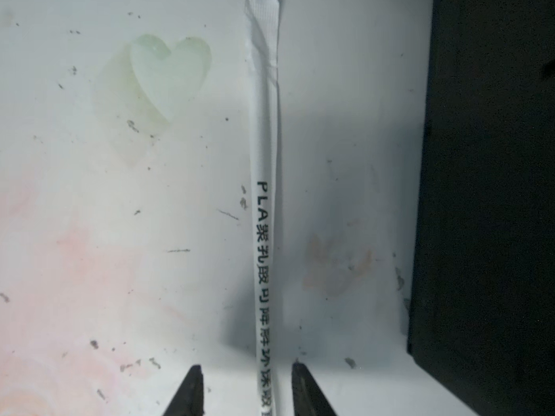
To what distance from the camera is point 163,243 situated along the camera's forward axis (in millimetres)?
107

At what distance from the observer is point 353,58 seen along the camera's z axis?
0.121 meters

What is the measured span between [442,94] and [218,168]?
9.0cm

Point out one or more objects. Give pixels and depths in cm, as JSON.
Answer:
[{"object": "single straw", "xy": [267, 224], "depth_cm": 11.3}]

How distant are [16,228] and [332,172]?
0.449 ft

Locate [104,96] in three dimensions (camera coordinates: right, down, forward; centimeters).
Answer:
(-7.4, -4.4, 10.7)

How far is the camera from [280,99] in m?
0.117

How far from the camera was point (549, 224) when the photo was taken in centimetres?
7.2

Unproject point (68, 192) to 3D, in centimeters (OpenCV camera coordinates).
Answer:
(-8.9, -0.6, 10.3)

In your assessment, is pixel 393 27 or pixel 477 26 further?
pixel 393 27

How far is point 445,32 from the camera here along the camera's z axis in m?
0.116

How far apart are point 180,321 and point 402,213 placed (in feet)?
0.338

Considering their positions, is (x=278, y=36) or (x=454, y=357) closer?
(x=454, y=357)

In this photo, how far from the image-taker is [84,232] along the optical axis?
10.3 cm

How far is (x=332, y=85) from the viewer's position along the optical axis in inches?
4.72

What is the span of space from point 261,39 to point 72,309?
0.134 metres

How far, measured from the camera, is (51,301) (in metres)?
0.100

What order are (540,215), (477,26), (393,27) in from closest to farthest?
(540,215), (477,26), (393,27)
